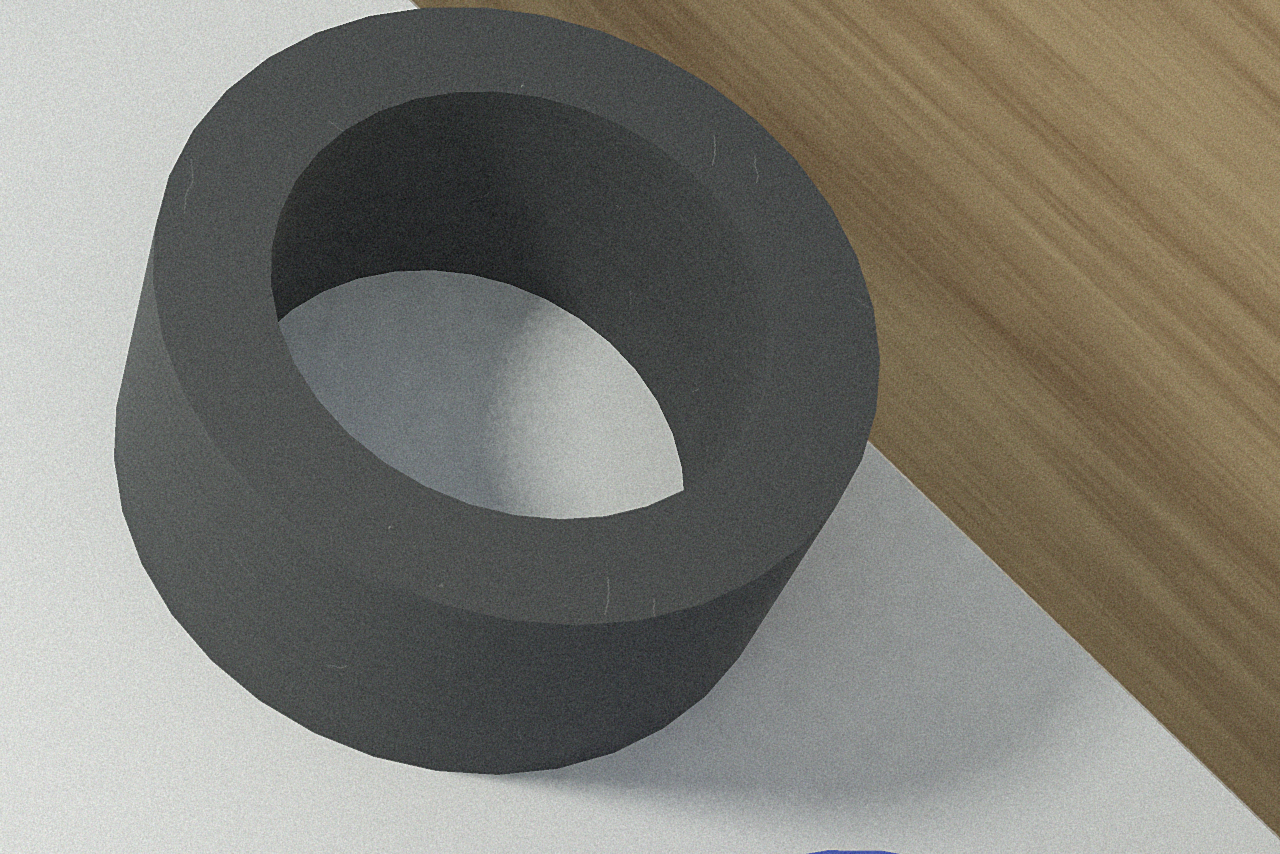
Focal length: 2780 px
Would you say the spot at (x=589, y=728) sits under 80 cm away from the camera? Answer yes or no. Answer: Yes
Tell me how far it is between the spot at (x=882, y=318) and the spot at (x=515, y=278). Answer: About 51.4 cm
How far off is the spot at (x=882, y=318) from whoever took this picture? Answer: About 97.1 cm
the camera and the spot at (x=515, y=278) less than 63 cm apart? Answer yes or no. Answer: Yes
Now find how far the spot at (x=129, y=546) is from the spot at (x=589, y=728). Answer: About 7.6 cm
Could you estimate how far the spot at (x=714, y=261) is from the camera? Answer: About 43.6 cm
